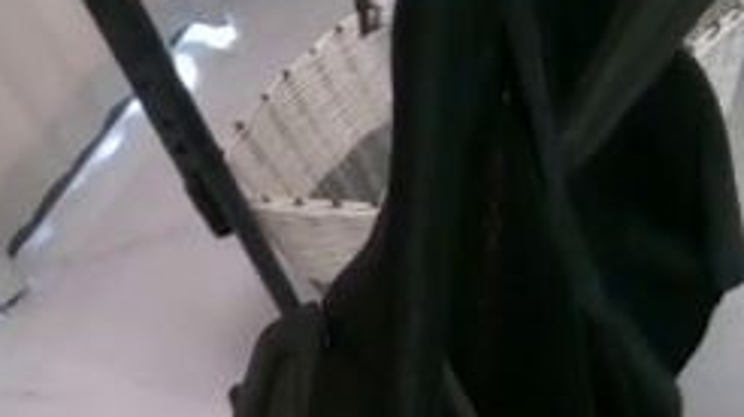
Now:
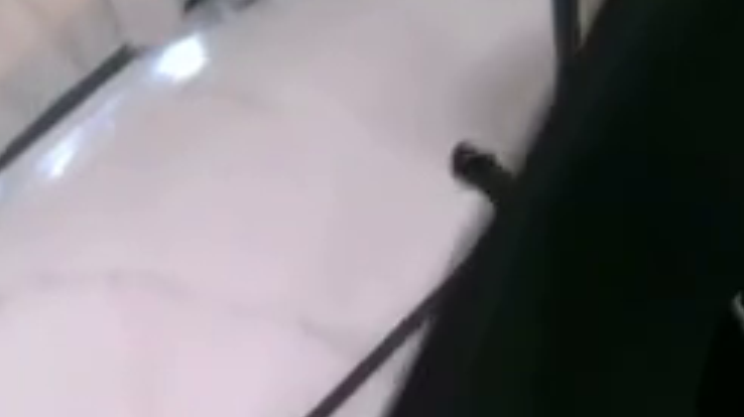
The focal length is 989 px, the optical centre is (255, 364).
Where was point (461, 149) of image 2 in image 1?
[235, 389]
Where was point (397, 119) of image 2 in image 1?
[173, 375]
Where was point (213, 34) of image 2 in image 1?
out of view
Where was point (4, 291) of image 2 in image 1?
out of view
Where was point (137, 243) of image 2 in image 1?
out of view
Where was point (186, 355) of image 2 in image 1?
out of view
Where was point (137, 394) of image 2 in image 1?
out of view
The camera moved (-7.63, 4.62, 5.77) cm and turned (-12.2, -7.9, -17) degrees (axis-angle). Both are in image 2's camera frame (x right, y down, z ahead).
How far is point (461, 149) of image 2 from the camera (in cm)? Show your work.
Same point in image 1: (235, 389)
Lens distortion: small
With the camera's turn undone = (235, 389) rotated by (12.2, 7.9, 17) degrees = (396, 192)
Parallax in x = 396 - 461 = -65 px
Pixels from centre = 396 - 255 = 141 px
Depth = (focal length * move right - pixels from centre * move ahead) / parallax = (989 * (-7.63) - 141 * 5.77) / (-65) = (-7546.07 - 813.57) / (-65) = -8359.64 / (-65) = 128.6 cm
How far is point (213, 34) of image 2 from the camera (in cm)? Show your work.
Same point in image 1: out of view, so can't triangulate
Depth by eye: about 157.0 cm
